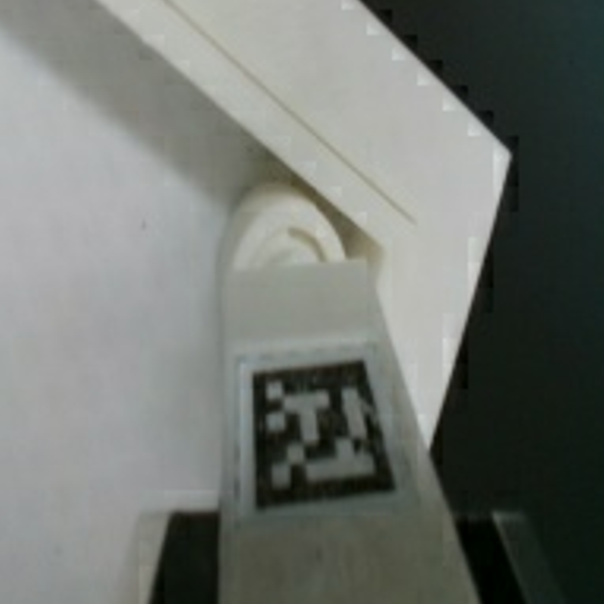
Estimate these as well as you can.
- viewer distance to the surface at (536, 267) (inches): 7
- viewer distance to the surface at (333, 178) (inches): 5
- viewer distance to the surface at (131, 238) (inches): 6
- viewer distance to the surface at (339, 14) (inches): 5
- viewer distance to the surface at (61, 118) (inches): 5
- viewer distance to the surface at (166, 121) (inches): 5
